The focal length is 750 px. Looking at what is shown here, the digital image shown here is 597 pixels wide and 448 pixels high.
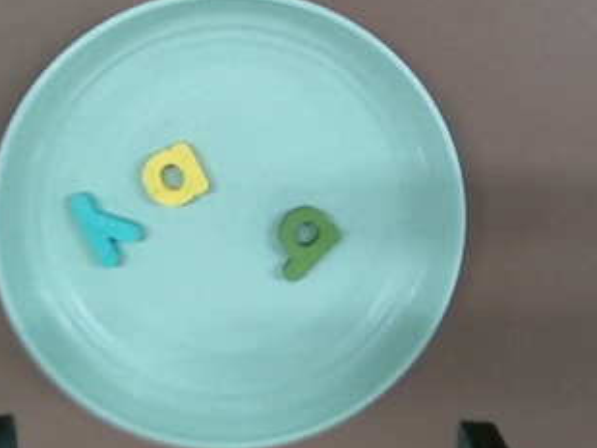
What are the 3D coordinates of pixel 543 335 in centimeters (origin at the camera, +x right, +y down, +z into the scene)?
(11.8, 5.3, 36.4)

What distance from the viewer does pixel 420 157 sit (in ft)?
1.065

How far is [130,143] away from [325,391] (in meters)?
0.142

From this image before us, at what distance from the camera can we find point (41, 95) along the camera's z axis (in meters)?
0.293

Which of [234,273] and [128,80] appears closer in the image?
[128,80]

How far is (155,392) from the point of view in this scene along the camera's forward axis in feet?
1.127

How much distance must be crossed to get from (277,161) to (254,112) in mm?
24

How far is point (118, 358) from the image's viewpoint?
34.0cm

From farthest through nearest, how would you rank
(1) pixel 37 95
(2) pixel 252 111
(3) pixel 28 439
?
(3) pixel 28 439, (2) pixel 252 111, (1) pixel 37 95

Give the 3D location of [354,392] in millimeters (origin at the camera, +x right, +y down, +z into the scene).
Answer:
(25, 76, 344)

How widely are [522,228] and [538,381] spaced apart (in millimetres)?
77

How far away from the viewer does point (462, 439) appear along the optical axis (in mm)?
143

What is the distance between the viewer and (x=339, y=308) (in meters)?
0.349

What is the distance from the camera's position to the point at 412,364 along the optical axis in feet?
1.188

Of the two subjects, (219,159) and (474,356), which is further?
(474,356)

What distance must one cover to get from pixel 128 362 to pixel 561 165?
217mm

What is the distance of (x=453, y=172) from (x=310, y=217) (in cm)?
6.6

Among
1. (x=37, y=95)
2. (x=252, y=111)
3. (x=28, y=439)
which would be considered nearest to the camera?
(x=37, y=95)

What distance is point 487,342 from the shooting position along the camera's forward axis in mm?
363

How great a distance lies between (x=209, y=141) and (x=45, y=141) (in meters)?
0.069

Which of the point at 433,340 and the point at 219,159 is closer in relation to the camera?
the point at 219,159

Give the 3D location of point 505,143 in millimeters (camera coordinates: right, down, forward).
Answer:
(94, -37, 340)

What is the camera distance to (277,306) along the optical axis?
34.7 cm
